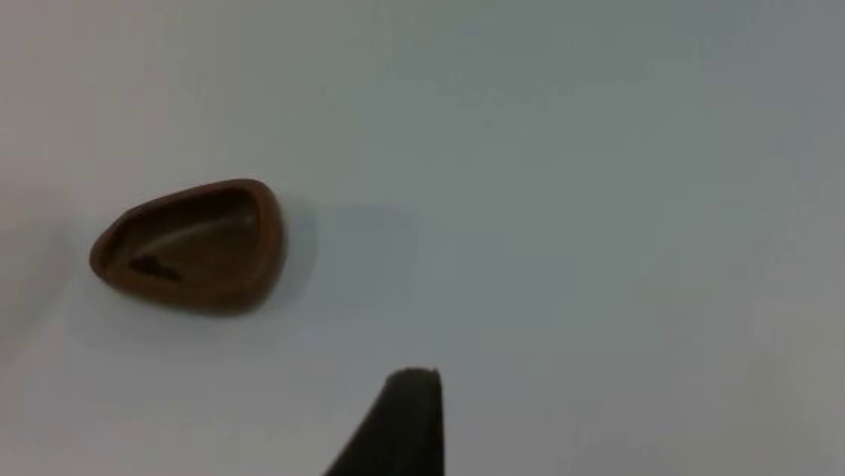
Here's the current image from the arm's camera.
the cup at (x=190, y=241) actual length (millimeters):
97
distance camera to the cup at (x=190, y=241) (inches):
18.6
